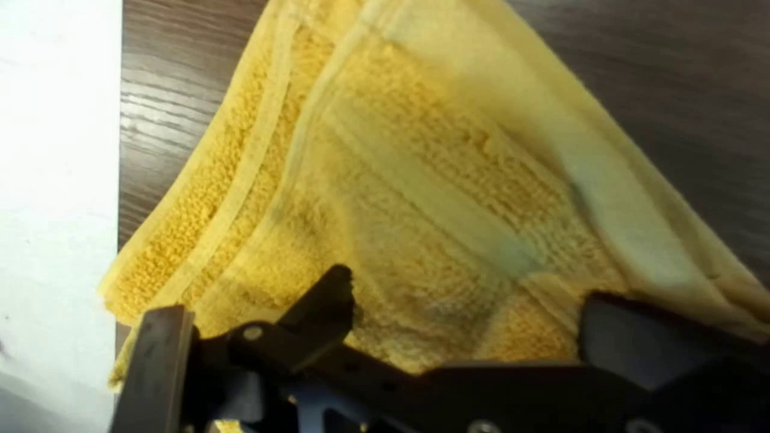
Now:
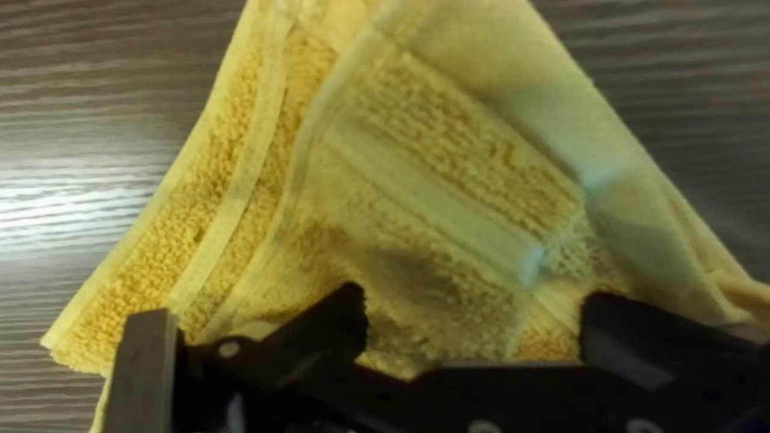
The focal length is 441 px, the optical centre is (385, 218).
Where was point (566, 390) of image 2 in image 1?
on the gripper
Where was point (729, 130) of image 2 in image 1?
out of view
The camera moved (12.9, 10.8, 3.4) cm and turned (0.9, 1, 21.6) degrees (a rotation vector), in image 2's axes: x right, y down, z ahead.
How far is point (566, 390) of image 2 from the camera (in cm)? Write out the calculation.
Same point in image 1: it moves with the camera, so can't triangulate
Depth ≈ 8.2 cm
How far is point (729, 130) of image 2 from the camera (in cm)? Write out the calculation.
Same point in image 1: out of view, so can't triangulate
Depth ≈ 11.1 cm
